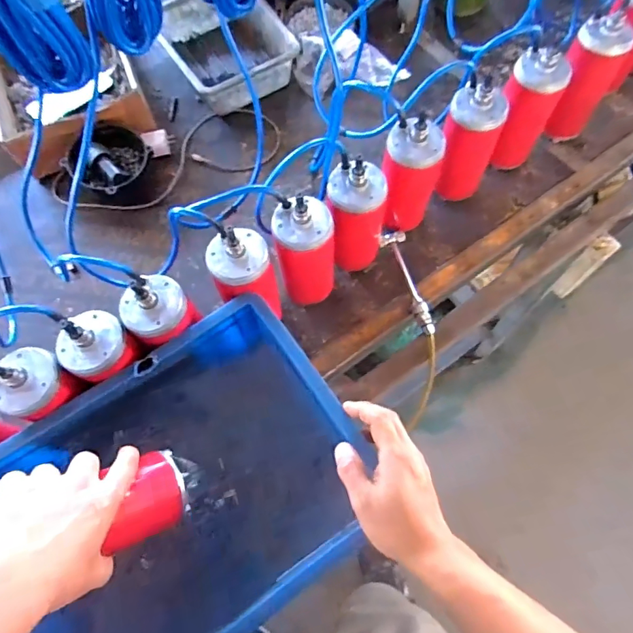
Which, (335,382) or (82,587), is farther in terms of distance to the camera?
(335,382)

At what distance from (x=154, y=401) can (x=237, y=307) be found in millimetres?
159

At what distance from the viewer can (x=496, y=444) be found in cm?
146.3

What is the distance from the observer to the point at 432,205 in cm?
73.4

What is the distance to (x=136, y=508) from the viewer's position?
1.445 feet

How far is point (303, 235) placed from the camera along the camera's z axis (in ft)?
1.777

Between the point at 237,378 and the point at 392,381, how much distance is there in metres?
0.221

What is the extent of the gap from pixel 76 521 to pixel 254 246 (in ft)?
1.048

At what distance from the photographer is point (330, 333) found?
680 millimetres

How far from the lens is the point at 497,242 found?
27.87 inches

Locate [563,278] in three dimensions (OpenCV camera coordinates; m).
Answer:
(0.498, -0.076, 0.918)

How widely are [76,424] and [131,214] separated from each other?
0.394m

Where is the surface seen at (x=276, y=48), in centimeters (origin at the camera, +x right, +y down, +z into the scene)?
(-7.5, -50.2, 85.2)

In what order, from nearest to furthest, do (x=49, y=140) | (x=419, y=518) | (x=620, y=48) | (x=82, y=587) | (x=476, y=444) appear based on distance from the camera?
(x=82, y=587)
(x=419, y=518)
(x=620, y=48)
(x=49, y=140)
(x=476, y=444)

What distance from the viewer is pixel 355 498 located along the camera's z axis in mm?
423

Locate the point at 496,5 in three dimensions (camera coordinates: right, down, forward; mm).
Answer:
(390, -673, 985)

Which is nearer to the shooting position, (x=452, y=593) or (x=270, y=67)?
(x=452, y=593)

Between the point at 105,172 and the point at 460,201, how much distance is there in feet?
1.878

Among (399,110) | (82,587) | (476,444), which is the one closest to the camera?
(82,587)

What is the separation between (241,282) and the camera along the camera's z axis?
0.528 metres

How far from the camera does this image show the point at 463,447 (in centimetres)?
142.6

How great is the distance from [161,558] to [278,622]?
80.2 cm

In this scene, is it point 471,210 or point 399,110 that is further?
point 471,210
